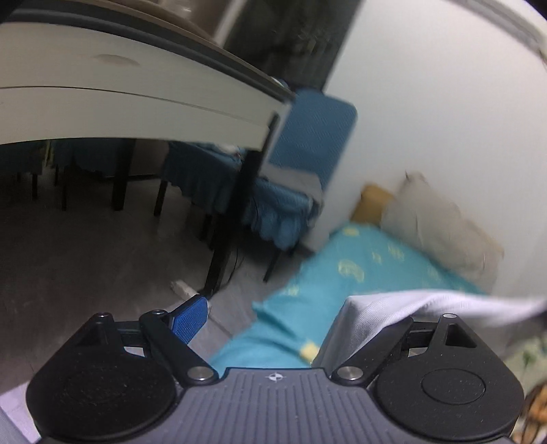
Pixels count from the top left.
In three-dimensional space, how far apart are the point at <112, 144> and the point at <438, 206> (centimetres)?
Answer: ~156 cm
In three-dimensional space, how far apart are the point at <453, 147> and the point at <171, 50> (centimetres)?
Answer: ~130 cm
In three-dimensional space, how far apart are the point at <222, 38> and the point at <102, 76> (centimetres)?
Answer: ~174 cm
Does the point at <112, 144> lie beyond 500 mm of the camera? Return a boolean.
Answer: true
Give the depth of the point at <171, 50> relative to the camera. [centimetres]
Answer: 29 cm or so.
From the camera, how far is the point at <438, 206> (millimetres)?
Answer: Its depth is about 986 mm.
